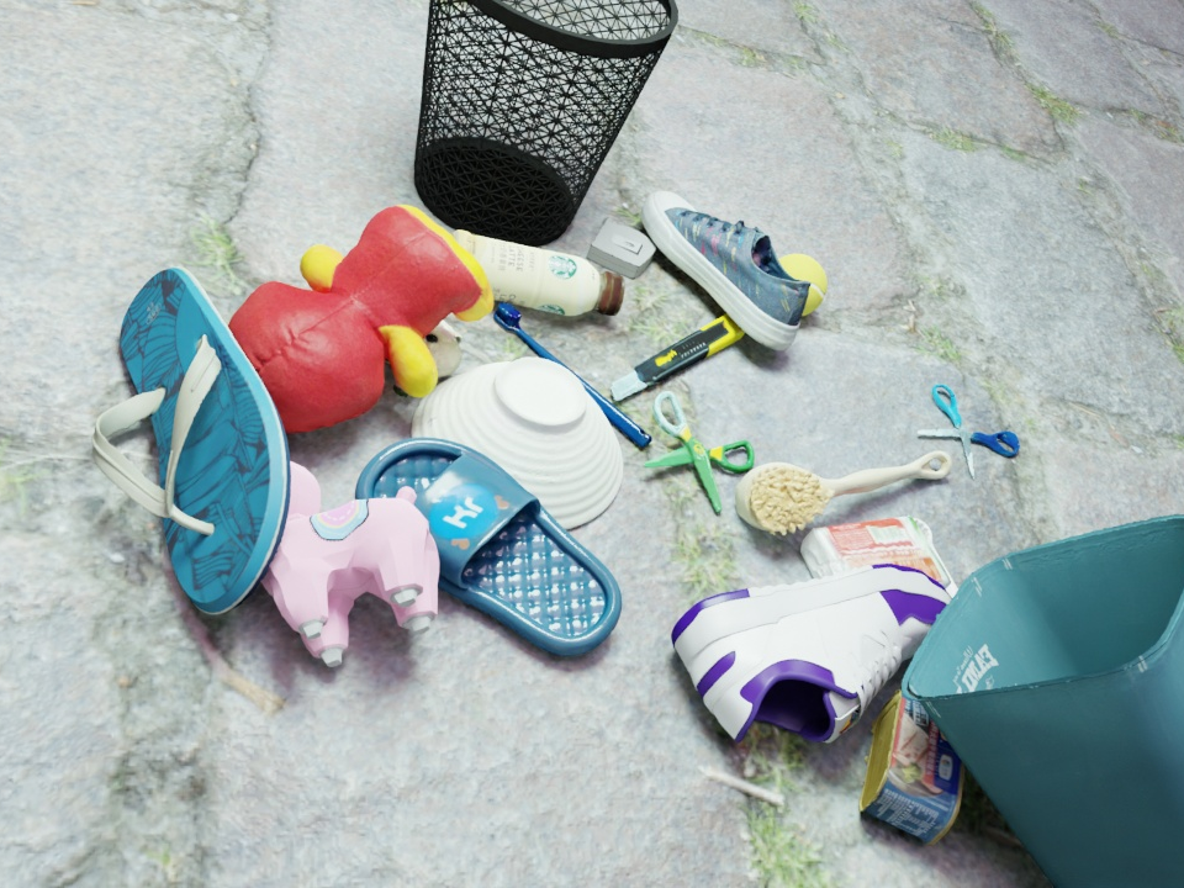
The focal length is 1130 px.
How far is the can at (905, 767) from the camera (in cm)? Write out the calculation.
Edge pixels: (901, 691), (901, 831)
Real size across the view: about 10.3 cm
Size in the image = 831 - 691 = 140 px
Depth = focal length * real size / size in the image = 1130 * 10.3 / 140 = 83.1 cm
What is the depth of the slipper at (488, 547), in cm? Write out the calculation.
Edge pixels: (390, 444), (597, 646)
Real size across the view: about 20.8 cm
Size in the image = sqrt((597 - 390)^2 + (646 - 444)^2) = 289 px
Depth = focal length * real size / size in the image = 1130 * 20.8 / 289 = 81.3 cm
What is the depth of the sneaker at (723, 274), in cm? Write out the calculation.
Edge pixels: (648, 195), (795, 337)
Real size across the view: about 20.7 cm
Size in the image = sqrt((795 - 648)^2 + (337 - 195)^2) = 204 px
Depth = focal length * real size / size in the image = 1130 * 20.7 / 204 = 114.7 cm
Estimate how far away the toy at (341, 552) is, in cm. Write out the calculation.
Edge pixels: (313, 473), (313, 656)
Real size across the view: about 12.2 cm
Size in the image = 656 - 473 = 183 px
Depth = focal length * real size / size in the image = 1130 * 12.2 / 183 = 75.3 cm
